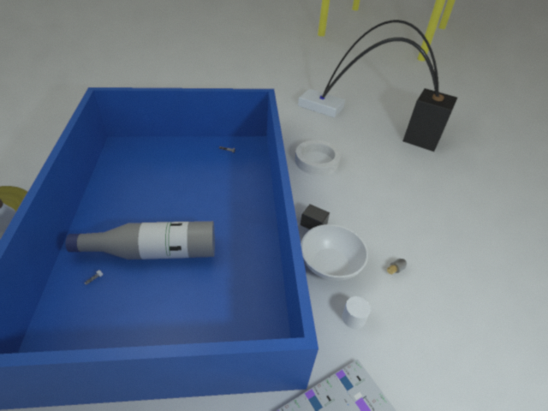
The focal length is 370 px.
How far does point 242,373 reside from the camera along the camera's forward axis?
440 mm

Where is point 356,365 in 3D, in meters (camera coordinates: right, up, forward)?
(0.113, -0.218, 0.510)

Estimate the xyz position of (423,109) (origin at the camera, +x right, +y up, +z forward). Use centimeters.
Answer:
(34.0, 21.9, 84.9)

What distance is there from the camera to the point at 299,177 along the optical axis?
2.641ft

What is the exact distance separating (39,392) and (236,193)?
449mm

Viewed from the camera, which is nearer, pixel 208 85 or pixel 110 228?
pixel 110 228

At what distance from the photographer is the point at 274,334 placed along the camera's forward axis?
54.2 centimetres

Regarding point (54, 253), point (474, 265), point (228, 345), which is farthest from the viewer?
point (474, 265)

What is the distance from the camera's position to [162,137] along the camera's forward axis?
2.891ft

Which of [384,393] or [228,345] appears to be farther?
[384,393]

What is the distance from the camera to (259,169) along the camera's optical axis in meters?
0.814

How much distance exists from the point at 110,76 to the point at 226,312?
0.860 m

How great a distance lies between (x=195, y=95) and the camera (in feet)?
2.681

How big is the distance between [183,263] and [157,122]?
387 mm

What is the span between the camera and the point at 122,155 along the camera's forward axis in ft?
2.705

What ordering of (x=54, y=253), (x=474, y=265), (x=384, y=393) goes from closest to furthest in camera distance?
(x=384, y=393) < (x=54, y=253) < (x=474, y=265)

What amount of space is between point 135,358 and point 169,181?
1.435ft

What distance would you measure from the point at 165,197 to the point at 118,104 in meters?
0.255

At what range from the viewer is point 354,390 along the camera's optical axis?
485 millimetres

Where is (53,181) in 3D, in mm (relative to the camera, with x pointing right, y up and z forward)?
(-362, 39, 612)

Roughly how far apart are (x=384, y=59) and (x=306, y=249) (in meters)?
0.924

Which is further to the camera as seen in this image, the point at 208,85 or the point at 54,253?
the point at 208,85

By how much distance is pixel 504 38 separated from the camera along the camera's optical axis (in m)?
1.496
